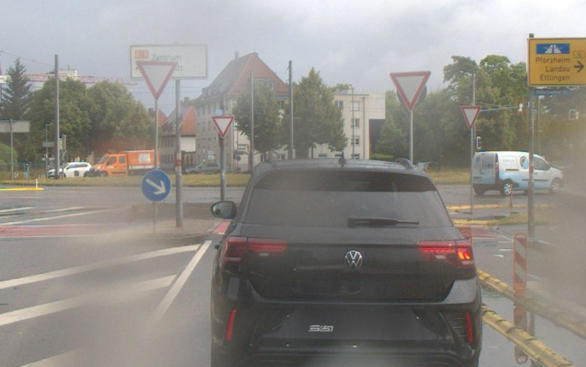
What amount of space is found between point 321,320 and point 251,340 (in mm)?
445

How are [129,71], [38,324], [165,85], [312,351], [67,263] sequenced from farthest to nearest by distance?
[129,71] → [165,85] → [67,263] → [38,324] → [312,351]

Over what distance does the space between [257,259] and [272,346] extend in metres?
0.50

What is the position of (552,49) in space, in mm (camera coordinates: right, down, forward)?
(6196, -3052, 22370)

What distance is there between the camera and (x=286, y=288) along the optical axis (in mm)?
5701

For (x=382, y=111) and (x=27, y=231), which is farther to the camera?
(x=27, y=231)

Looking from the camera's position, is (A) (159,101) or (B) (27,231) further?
(B) (27,231)

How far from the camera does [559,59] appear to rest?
73.3 feet

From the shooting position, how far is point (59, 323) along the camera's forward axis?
900cm

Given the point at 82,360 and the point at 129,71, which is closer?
the point at 82,360

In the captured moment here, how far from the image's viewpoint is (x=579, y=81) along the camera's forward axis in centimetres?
2242

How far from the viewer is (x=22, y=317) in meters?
9.58

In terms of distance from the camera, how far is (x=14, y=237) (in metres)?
20.9

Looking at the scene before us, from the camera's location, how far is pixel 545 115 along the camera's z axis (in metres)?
11.0

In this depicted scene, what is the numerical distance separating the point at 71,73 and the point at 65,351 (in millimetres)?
14779

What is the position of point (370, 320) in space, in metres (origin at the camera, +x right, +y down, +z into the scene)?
(0.46, 0.78, 5.63)

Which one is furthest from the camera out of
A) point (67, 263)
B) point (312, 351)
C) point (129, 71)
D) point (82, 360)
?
point (129, 71)

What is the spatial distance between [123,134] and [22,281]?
5.63 m

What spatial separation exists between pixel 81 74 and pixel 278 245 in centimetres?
1293

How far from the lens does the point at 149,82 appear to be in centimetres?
1807

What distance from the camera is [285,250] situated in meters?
5.67

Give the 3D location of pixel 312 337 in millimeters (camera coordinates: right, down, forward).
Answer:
(118, 880, 5648)

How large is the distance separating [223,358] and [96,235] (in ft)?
54.0
